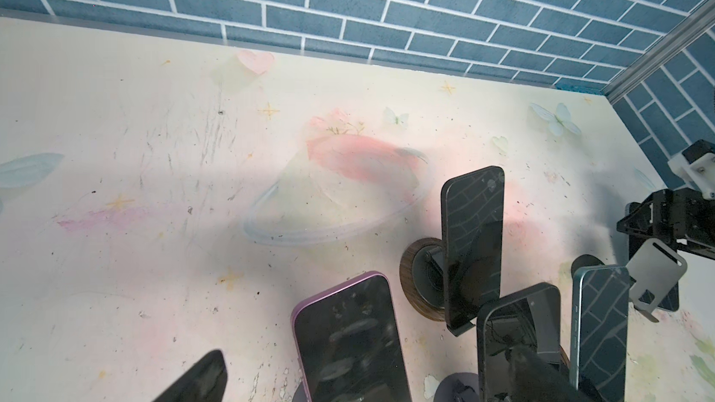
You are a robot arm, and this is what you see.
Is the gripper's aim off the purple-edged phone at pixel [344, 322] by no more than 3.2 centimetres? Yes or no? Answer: No
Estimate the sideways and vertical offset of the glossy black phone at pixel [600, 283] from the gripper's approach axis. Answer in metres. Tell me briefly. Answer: Move 0.219 metres to the right and 0.099 metres down.
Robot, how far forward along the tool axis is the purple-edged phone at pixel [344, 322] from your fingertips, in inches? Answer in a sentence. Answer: To be level with the purple-edged phone at pixel [344, 322], the gripper must still advance 2.9 inches.
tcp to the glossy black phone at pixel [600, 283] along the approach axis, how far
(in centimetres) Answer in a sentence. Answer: The gripper's remaining advance to be level with the glossy black phone at pixel [600, 283] is 13.9 centimetres.
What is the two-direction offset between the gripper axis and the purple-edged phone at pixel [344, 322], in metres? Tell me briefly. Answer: Go 0.013 metres to the left and 0.067 metres down.
